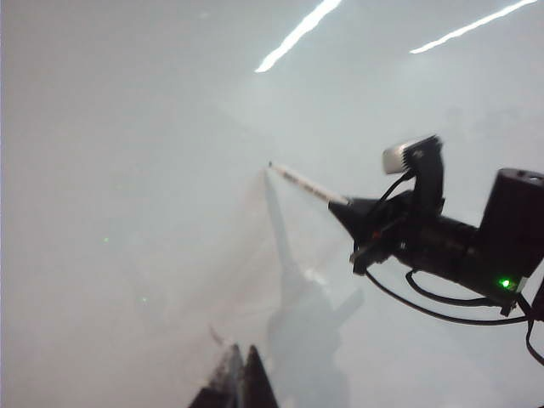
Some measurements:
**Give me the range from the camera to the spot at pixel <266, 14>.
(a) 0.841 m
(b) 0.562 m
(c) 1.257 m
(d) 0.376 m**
b

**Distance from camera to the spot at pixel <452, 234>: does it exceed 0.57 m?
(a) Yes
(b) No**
b

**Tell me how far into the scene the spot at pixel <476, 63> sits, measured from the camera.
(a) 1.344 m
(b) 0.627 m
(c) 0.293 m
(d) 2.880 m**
b

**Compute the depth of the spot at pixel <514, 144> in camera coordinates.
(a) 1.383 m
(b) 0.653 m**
b

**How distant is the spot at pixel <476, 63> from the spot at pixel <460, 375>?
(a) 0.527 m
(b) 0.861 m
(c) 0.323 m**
a

